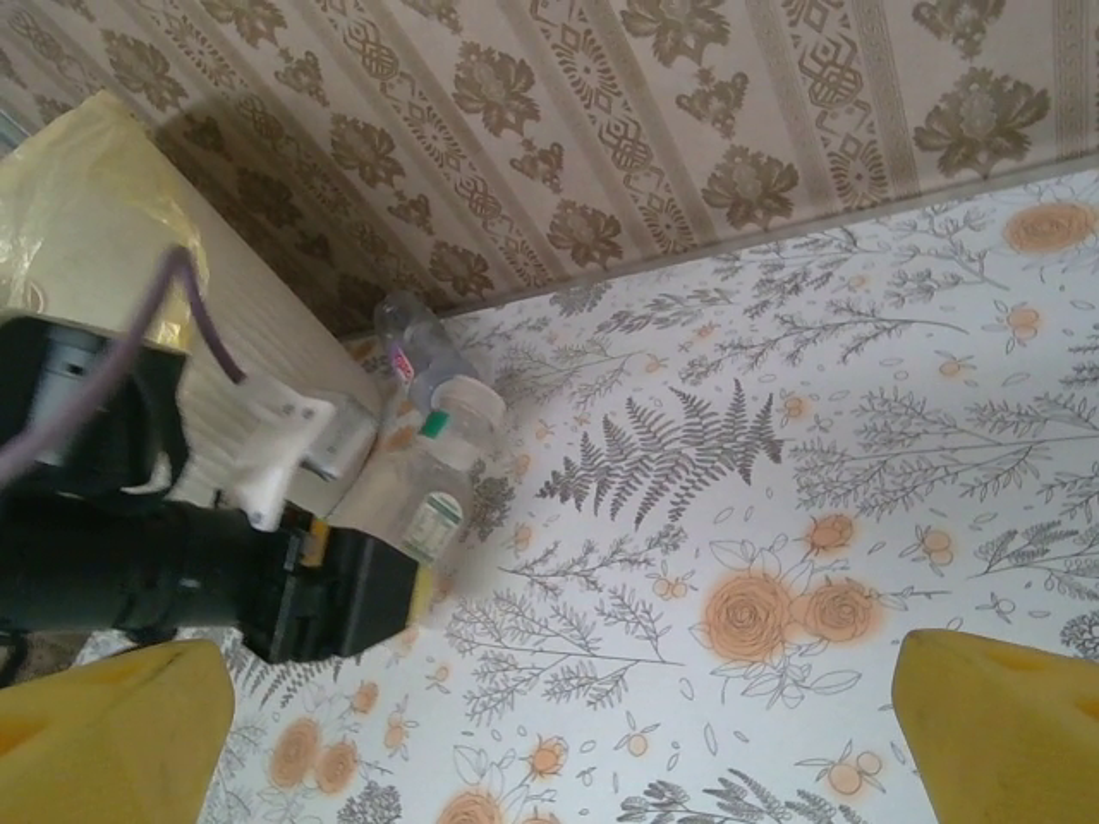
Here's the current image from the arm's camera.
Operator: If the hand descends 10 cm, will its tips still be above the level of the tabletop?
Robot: yes
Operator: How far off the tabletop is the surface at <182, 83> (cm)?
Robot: 27.0 cm
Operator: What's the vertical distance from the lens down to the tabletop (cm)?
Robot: 30.3 cm
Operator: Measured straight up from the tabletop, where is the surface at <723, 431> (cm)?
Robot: 0.0 cm
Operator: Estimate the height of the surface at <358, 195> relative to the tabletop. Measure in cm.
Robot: 12.6 cm
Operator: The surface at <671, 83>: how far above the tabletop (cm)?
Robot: 11.5 cm
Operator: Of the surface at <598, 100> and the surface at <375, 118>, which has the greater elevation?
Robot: the surface at <375, 118>
